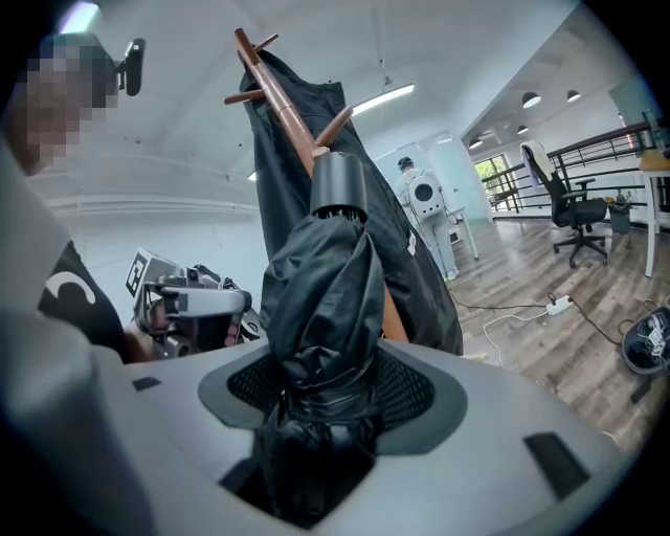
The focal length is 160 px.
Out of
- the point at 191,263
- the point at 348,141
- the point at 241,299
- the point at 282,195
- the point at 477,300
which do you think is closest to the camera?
the point at 241,299

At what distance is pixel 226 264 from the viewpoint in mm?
3024

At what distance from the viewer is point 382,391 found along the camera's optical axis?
0.09 metres

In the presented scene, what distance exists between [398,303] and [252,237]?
430.4 centimetres

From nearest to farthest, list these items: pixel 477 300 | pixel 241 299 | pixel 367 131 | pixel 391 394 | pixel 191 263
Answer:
pixel 391 394 < pixel 241 299 < pixel 477 300 < pixel 191 263 < pixel 367 131

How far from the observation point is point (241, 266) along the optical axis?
3.33m

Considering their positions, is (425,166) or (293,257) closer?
(293,257)

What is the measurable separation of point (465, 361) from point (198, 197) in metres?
3.78

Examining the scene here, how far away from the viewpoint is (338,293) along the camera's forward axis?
0.278ft

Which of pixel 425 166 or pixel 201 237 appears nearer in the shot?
pixel 201 237

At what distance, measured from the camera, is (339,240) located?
0.310 feet

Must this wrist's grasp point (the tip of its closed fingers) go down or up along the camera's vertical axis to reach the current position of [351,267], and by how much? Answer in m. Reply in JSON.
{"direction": "up", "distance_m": 0.051}

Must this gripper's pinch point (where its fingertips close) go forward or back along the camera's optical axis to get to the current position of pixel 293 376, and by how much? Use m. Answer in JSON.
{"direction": "back", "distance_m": 0.026}

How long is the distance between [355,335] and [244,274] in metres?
3.87

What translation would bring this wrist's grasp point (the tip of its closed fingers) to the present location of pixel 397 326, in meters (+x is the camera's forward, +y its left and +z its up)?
(0.116, -0.102, -0.041)

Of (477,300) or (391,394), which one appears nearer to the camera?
(391,394)

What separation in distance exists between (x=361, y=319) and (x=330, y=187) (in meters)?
0.09

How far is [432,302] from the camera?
23.3cm

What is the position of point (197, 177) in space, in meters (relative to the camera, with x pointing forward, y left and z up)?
(2.229, 2.643, 1.676)

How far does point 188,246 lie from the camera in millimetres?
2350

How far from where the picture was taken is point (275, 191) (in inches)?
11.63

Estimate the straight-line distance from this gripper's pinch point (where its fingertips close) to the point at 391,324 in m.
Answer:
0.15

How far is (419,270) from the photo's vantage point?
0.733 feet

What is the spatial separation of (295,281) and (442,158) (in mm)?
4579

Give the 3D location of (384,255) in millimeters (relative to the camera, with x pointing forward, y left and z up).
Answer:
(215, -69, 12)

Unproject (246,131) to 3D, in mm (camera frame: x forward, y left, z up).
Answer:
(2253, 1694, 2554)

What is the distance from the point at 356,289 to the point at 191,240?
366.2cm
